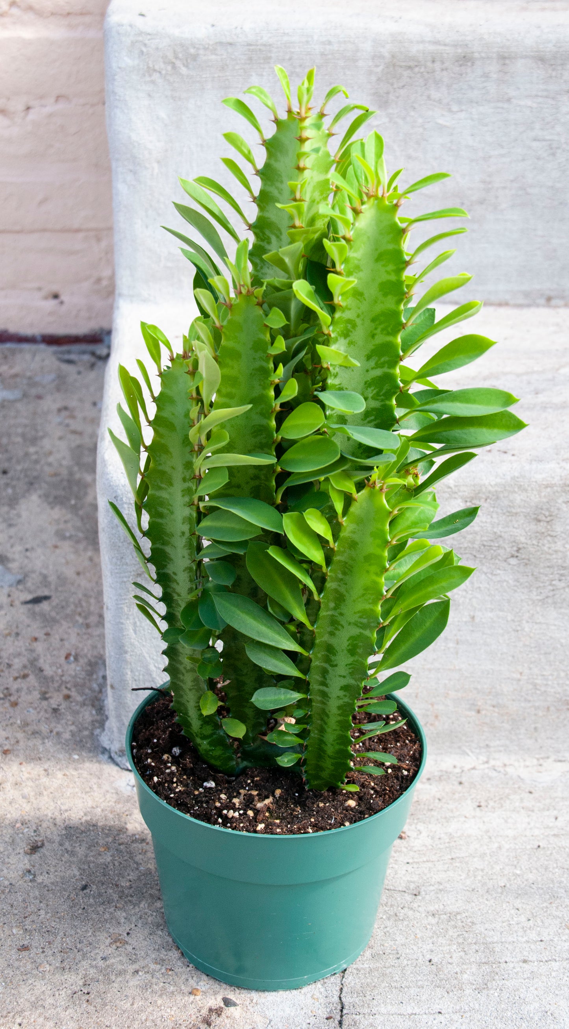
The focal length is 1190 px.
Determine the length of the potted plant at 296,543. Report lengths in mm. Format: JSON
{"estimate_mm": 463}
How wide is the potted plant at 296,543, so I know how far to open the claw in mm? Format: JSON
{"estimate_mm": 178}
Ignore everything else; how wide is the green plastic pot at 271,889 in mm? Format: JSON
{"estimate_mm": 173}
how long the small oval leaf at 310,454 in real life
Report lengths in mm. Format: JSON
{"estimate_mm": 29}
